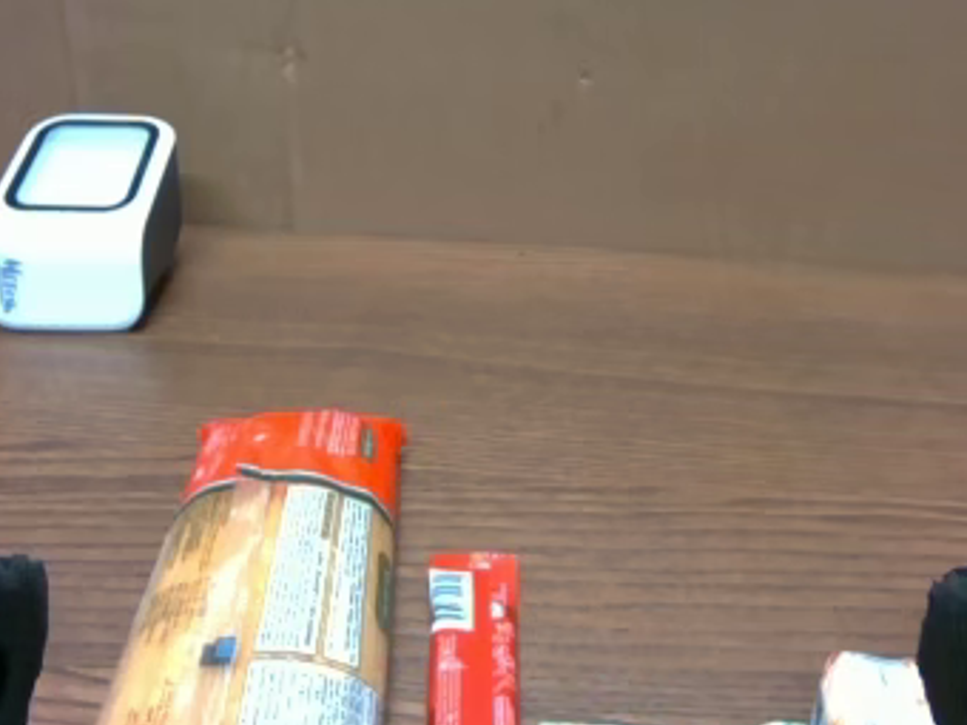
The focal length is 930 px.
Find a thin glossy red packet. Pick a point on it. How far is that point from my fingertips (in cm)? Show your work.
Where the fingertips would meet: at (481, 610), depth ≈ 9.5 cm
Thin glossy red packet: at (476, 675), depth ≈ 29.8 cm
Forward = object depth - fingertip depth = 29.8 - 9.5 = 20.3 cm
Right of the fingertips ≈ -0.2 cm
Down from the fingertips ≈ 9.6 cm
Total distance = √(forward² + right² + down²) = √(20.3² + (-0.2)² + 9.6²) = 22.5 cm
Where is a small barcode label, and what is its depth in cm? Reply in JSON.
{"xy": [450, 584], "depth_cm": 33.8}
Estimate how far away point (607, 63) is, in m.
0.583
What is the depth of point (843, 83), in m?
0.575
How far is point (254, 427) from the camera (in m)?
0.374
